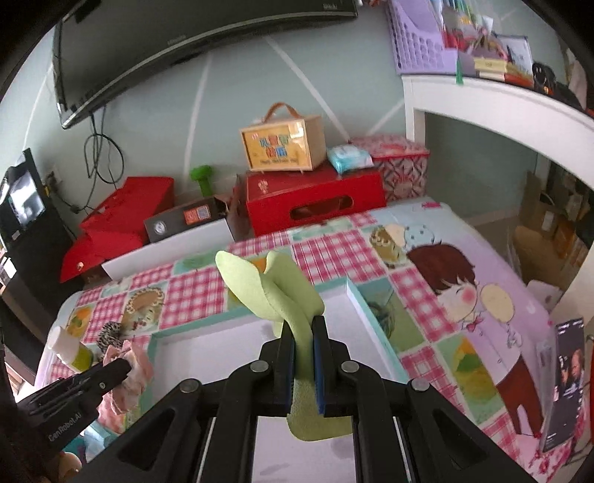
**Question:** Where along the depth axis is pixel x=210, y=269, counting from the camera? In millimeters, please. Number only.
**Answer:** 392

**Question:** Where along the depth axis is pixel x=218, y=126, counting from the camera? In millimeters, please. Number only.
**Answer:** 579

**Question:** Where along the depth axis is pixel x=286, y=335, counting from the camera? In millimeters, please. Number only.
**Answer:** 98

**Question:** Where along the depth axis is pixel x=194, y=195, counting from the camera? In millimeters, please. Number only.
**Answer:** 695

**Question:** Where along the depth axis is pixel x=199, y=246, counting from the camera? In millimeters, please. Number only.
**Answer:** 471

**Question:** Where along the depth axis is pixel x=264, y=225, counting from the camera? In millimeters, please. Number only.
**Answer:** 506

